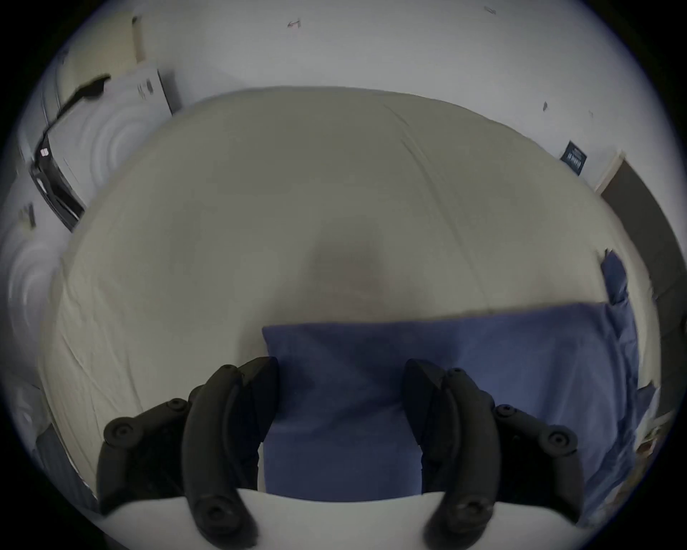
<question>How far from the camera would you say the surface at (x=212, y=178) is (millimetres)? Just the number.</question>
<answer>180</answer>
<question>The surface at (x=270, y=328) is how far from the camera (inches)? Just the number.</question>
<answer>4.4</answer>
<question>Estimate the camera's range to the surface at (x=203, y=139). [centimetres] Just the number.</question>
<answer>24.5</answer>
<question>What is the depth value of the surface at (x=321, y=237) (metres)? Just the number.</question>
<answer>0.141</answer>
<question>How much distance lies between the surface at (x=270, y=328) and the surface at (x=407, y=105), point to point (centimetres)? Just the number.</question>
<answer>52.1</answer>
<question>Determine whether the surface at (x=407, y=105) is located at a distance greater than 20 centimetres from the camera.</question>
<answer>Yes</answer>
